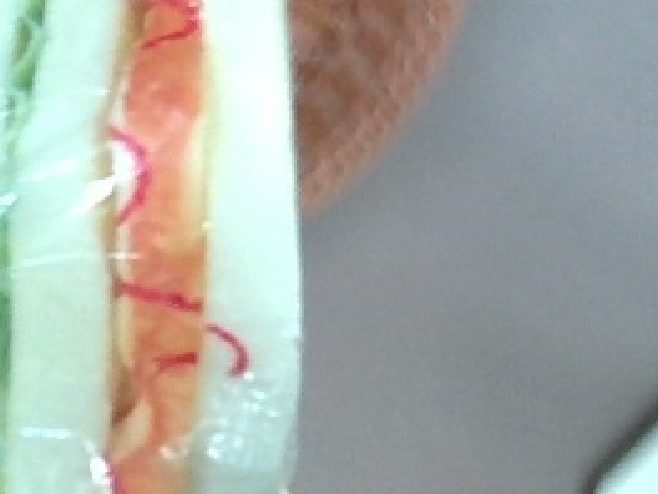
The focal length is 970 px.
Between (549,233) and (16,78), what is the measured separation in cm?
37.3

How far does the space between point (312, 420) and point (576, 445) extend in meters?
0.137

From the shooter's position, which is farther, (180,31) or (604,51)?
(604,51)

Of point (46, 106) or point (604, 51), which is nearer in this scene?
point (46, 106)

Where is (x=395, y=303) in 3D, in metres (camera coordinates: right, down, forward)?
(0.032, 0.027, 0.491)

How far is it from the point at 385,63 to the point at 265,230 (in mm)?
275

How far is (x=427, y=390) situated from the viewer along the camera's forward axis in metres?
0.512

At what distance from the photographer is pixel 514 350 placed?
0.502m

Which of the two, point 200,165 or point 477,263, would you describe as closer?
point 200,165

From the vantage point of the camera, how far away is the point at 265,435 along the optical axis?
0.126m

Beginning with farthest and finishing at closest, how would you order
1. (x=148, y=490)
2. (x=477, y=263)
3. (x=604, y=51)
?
(x=477, y=263) > (x=604, y=51) > (x=148, y=490)

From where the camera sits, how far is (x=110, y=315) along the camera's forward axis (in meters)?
0.124

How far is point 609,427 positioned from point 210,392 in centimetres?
43.4

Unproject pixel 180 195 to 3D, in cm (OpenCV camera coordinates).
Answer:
(-2.0, -0.7, 12.9)

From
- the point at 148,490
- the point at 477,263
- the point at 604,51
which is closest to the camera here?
the point at 148,490

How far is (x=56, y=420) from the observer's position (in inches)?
4.67

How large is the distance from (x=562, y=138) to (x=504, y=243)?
0.058 meters

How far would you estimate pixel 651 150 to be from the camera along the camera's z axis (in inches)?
18.07

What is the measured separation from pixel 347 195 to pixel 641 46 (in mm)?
150

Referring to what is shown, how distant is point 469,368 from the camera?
1.661 feet

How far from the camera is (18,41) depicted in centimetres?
13.7

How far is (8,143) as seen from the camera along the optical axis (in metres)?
0.130

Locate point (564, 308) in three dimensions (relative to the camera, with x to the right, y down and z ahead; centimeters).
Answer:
(11.5, 2.9, 49.3)
